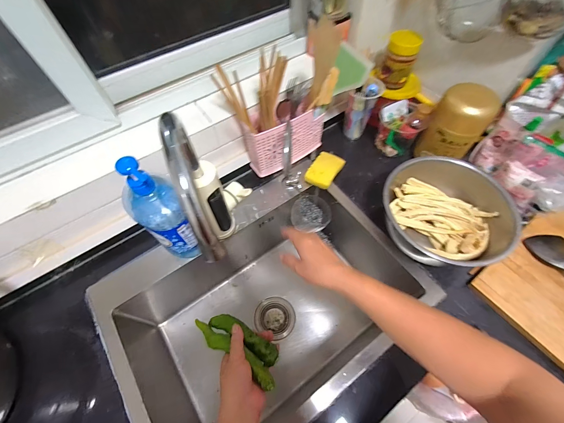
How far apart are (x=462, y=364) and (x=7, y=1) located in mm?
699

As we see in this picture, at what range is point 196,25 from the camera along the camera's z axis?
74.9cm

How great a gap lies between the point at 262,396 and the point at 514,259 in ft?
1.80

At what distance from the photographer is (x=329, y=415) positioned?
17.79 inches

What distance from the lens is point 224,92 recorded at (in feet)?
1.68

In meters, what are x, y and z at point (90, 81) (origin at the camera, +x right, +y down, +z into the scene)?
(-0.331, -0.225, 0.461)

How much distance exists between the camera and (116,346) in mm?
497

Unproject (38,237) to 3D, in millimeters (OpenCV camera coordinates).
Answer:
(-477, 51, 522)

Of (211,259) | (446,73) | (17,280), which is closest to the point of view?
(211,259)

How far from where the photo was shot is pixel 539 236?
568 millimetres

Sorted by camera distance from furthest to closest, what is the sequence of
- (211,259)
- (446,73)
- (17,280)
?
(446,73) → (17,280) → (211,259)

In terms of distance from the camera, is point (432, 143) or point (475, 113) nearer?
point (475, 113)

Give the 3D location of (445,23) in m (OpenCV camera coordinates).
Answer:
(0.338, -0.387, 0.549)

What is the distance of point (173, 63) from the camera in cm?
66.9

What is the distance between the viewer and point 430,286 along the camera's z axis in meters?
0.54

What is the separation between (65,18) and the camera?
628 millimetres

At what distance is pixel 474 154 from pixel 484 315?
0.37 meters

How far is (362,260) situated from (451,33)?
1.831 feet

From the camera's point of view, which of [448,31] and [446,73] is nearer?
[448,31]

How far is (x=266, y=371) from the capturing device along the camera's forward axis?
39.5 centimetres

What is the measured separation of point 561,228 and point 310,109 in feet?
1.96

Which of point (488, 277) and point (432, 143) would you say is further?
point (432, 143)

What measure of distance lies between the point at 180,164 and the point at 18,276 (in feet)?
1.69
